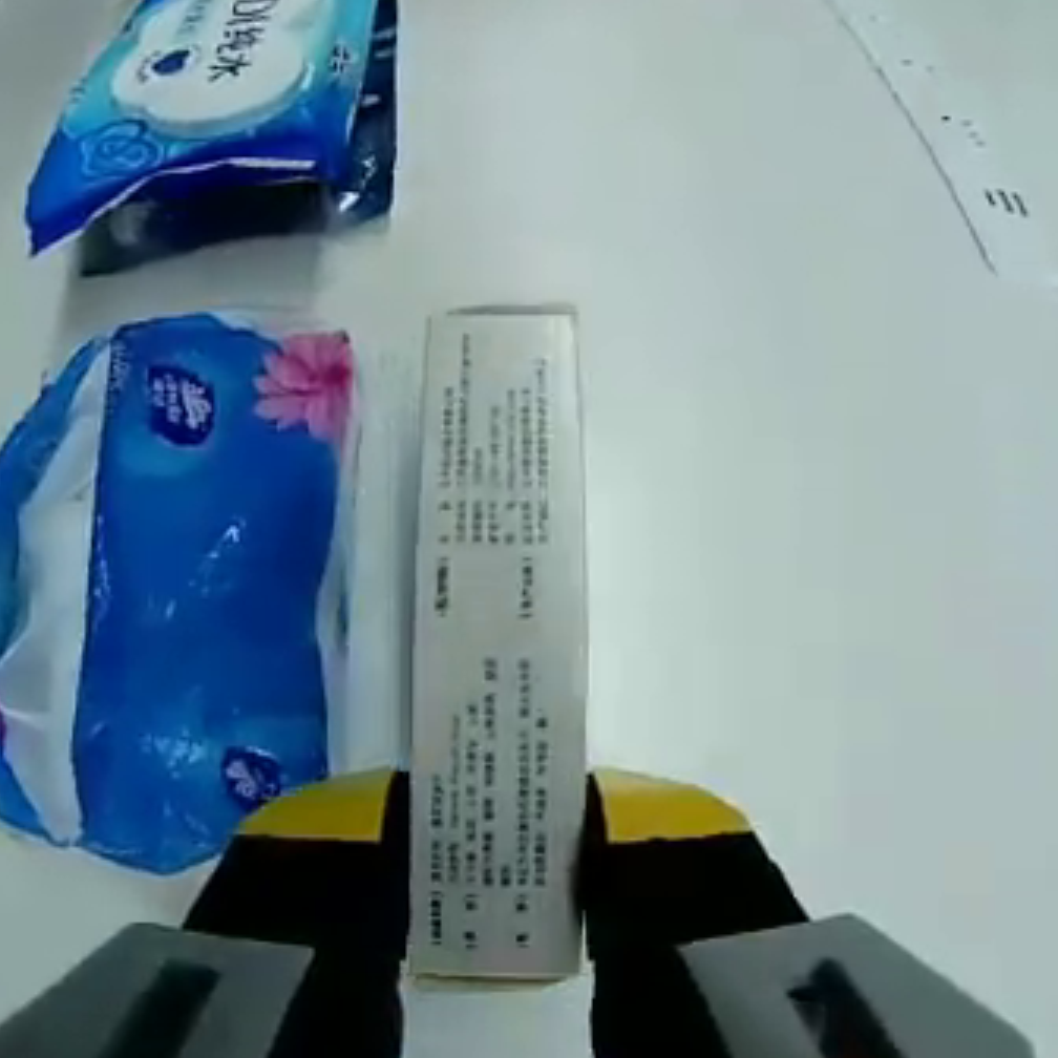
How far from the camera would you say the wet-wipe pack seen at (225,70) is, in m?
about 0.174 m
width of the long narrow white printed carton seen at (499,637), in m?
about 0.026 m
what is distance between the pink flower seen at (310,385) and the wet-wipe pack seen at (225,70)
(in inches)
about 4.9 in
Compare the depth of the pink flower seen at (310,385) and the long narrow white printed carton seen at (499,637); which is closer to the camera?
the long narrow white printed carton
